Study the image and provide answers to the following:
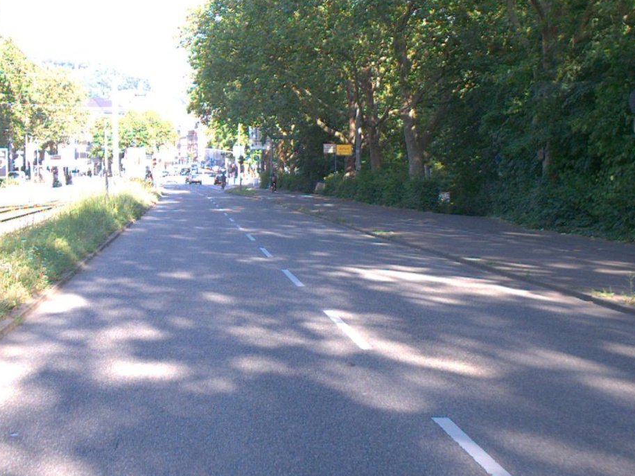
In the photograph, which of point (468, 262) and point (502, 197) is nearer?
point (468, 262)

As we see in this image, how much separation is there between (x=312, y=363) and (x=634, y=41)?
17.4m

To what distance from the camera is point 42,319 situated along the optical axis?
11837mm

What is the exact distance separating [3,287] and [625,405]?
7173 millimetres

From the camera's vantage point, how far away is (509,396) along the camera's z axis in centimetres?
814

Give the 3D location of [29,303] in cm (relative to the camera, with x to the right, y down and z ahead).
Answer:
(-334, 72, 1278)

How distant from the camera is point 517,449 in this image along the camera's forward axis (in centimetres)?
660

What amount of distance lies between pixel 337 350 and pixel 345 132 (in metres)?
62.7

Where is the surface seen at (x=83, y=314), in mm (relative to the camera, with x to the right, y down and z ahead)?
(-2606, 818, 12346)

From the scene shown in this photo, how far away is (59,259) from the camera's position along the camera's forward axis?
16760 millimetres

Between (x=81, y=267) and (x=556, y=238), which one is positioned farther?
(x=556, y=238)

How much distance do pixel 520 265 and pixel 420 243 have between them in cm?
719

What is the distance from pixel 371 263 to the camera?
65.5ft

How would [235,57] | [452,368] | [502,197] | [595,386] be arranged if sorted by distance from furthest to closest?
[235,57] → [502,197] → [452,368] → [595,386]

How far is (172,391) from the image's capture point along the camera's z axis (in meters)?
7.99

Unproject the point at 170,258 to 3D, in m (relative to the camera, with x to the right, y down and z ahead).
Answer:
(-2.74, 0.36, 20.71)

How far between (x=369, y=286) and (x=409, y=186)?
3348cm

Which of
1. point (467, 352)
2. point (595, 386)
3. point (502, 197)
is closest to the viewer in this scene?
point (595, 386)

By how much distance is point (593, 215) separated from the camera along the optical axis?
91.6ft

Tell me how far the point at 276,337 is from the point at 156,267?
8.16m

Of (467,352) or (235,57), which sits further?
(235,57)

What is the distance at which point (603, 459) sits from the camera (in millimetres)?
6383

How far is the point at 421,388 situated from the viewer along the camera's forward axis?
27.7 ft
